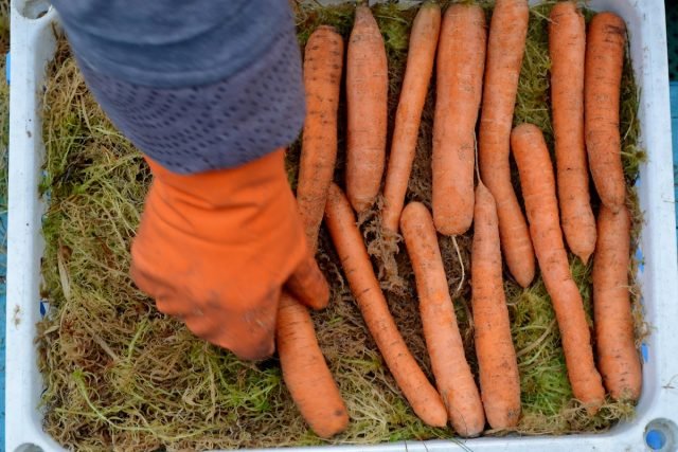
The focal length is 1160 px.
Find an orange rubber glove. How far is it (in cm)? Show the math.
Pixel: (225, 253)
Edges: (150, 160), (273, 348)
Size in the image = sqrt((273 - 150)**2 + (348 - 160)**2) = 225 px
True size ~ 15.0 cm
Depth = focal length * true size / size in the image = 1160 * 15.0 / 225 = 77.3 cm
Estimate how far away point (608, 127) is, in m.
0.917
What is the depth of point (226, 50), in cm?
62.1
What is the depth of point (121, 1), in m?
0.594
